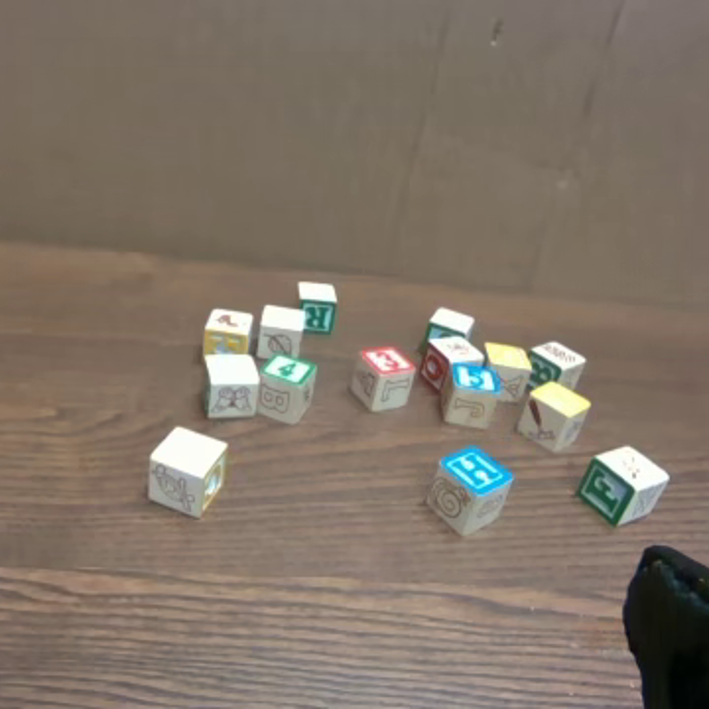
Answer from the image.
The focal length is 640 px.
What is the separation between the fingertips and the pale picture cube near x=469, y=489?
Roughly 25.5cm.
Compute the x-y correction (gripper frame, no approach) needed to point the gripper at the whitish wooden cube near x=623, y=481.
Shift 18.8cm to the right and 14.6cm down.
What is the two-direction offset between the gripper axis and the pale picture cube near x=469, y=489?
You'd move 9.5cm to the right and 13.5cm down.
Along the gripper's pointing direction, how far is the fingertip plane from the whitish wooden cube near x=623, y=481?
Roughly 21.7cm ahead of the tips.
